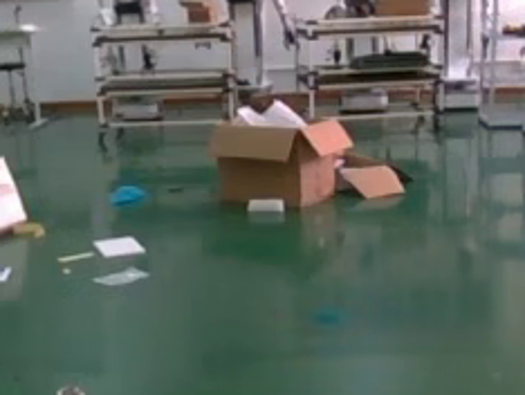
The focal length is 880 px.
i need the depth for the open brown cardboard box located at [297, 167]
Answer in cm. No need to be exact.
437

